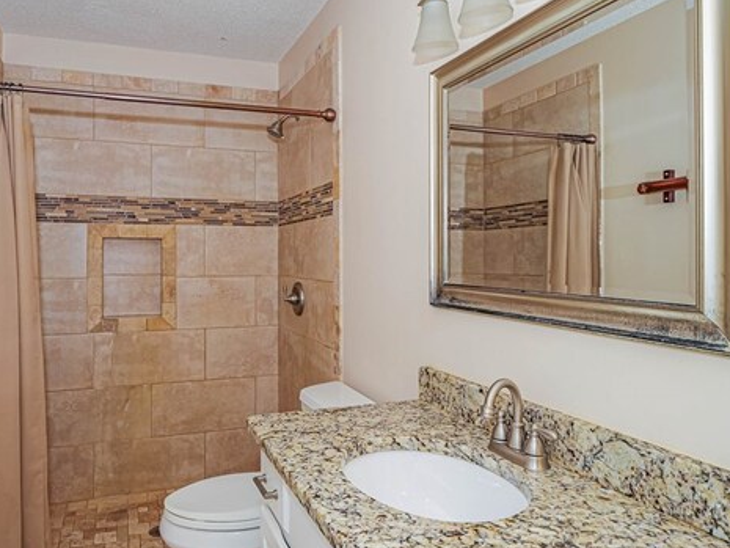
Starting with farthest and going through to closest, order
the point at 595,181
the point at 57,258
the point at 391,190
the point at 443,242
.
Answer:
the point at 57,258 → the point at 391,190 → the point at 443,242 → the point at 595,181

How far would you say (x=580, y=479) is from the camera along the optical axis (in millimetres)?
1116

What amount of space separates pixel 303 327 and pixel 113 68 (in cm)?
172

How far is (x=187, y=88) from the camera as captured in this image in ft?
9.88

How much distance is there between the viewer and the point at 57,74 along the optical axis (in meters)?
2.72

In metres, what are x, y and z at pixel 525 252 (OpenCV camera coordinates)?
(0.37, -0.05, 1.34)

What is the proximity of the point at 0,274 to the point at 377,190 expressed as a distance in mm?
1412

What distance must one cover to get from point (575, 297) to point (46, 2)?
248 centimetres

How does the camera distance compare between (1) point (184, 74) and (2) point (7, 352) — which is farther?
(1) point (184, 74)

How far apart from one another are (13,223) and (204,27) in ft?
4.32

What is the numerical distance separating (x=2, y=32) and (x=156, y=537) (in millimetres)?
2560

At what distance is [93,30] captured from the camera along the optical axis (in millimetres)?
2614

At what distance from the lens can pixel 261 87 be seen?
319 centimetres

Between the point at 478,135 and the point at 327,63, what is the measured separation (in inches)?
45.7

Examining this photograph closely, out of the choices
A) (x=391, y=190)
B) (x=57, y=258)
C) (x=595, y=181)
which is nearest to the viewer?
(x=595, y=181)

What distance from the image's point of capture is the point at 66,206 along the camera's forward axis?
276cm

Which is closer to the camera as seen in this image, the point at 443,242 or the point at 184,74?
the point at 443,242

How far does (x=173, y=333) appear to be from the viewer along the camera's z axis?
3019mm

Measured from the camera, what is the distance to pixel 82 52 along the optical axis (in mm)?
2766

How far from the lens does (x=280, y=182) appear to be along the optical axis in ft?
10.4

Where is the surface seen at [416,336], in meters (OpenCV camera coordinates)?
(0.15, 0.19, 1.75)

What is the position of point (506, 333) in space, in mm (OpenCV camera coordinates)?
(331, 138, 1376)

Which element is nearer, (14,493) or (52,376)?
(14,493)
